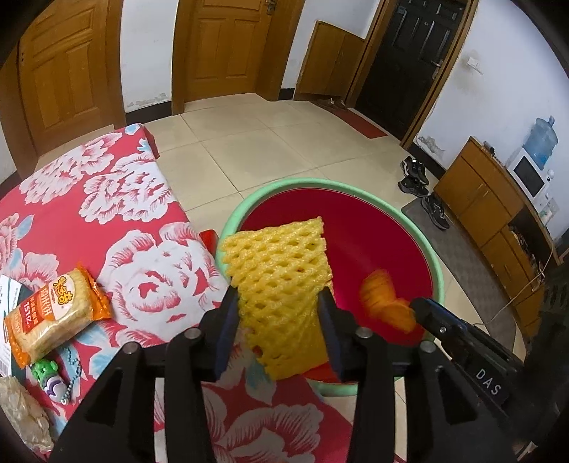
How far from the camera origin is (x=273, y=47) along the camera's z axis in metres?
1.368

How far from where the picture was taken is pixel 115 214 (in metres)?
0.148

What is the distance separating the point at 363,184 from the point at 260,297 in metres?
1.263

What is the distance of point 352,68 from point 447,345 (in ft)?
8.568

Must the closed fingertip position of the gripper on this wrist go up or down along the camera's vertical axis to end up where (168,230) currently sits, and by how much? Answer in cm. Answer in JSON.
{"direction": "up", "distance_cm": 3.8}

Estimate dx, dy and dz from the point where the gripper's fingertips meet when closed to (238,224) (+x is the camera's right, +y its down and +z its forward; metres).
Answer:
(-0.040, -0.045, 0.067)

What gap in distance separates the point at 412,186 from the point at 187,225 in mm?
1516

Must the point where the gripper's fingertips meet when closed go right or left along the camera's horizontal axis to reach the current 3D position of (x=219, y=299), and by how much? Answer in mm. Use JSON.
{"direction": "left", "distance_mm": 39}

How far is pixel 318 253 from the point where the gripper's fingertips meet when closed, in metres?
0.033

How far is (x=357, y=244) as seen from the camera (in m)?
0.321

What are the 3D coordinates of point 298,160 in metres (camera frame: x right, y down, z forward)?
(0.098, -0.437, 1.222)

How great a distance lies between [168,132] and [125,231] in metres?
1.355

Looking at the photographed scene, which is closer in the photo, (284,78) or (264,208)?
(264,208)

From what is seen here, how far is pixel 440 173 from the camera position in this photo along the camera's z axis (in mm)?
1630

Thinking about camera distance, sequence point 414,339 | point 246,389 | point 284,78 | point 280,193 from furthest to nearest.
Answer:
point 284,78
point 280,193
point 414,339
point 246,389

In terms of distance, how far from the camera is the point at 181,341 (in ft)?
0.229

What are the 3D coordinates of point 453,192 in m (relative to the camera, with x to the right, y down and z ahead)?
(1.223, -0.309, 1.184)

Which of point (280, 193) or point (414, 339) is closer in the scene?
point (414, 339)

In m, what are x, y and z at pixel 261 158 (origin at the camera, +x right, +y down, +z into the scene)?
(-0.115, -0.425, 1.157)

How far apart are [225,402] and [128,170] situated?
0.225 meters

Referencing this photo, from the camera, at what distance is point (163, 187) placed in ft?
0.577

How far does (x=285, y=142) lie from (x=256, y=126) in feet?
0.843

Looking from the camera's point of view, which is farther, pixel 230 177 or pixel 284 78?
pixel 284 78

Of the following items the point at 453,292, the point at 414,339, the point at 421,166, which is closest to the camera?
the point at 414,339

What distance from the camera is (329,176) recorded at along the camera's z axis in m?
1.191

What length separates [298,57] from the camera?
57.71 inches

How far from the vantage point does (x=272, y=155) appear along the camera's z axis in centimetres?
119.2
